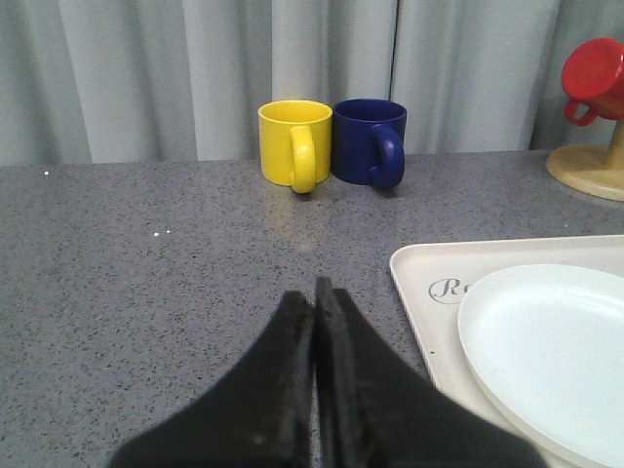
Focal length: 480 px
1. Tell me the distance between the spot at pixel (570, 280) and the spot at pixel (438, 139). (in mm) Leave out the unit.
317
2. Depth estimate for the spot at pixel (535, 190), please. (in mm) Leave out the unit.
566
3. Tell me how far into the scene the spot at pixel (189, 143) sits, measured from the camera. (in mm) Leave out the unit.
653
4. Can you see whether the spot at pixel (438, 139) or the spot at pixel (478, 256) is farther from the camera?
spot at pixel (438, 139)
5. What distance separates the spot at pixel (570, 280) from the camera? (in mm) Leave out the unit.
394
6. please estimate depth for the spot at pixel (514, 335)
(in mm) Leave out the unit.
356
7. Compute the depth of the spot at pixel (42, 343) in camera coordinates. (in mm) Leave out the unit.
353
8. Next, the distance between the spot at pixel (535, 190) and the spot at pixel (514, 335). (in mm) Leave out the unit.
266
